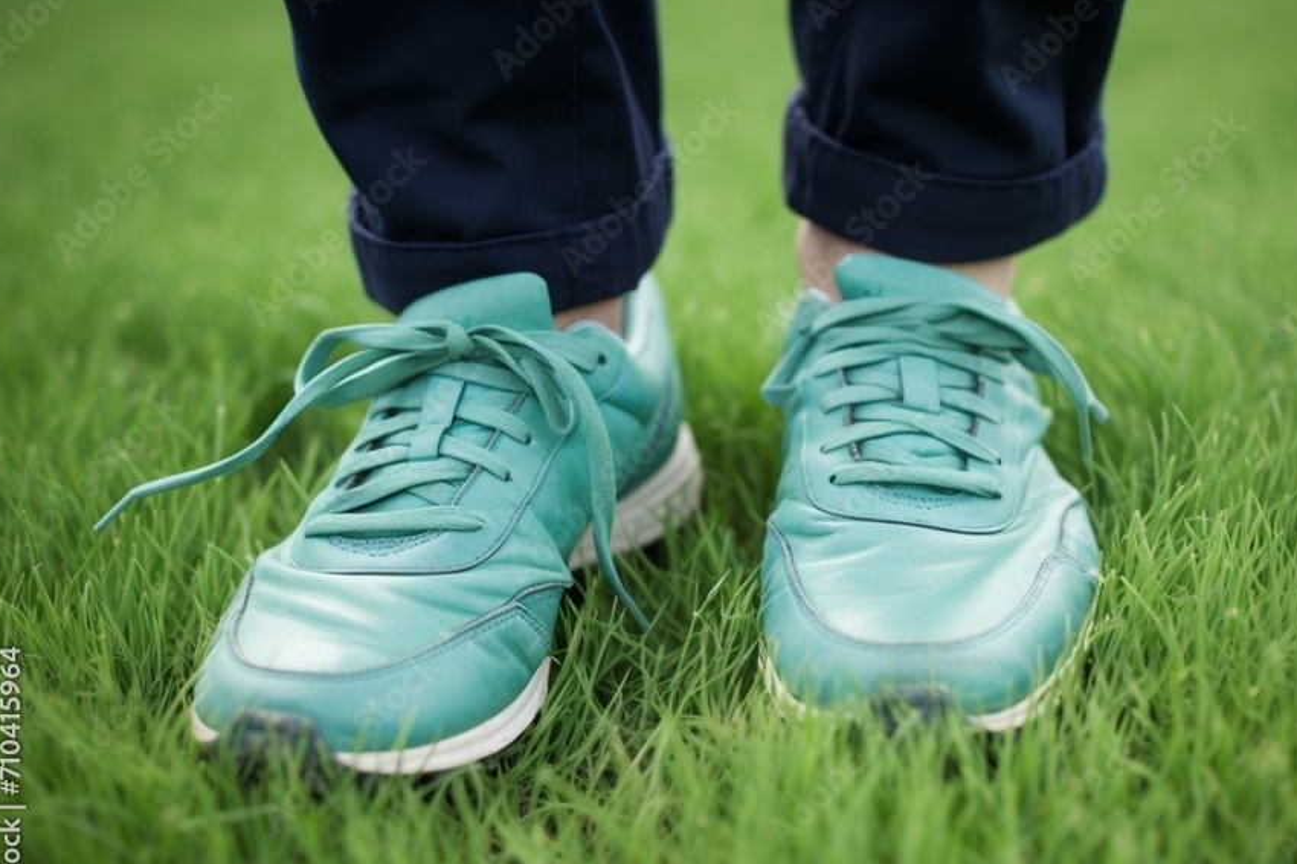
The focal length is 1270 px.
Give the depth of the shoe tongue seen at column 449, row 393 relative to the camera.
40.0 cm

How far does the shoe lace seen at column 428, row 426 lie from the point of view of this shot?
39.4 cm

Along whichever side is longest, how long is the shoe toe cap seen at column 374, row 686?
9.0 cm

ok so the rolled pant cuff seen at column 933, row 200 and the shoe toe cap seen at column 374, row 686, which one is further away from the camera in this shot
the rolled pant cuff

